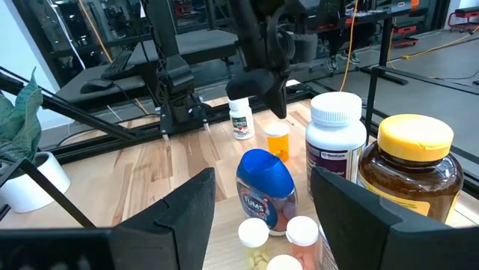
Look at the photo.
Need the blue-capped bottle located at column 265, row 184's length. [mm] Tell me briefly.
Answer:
close to 97 millimeters
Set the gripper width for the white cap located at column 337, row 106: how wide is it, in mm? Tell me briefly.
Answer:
My estimate is 48 millimeters.
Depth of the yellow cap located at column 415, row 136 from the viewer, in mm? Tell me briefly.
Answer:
Maybe 168 millimeters.
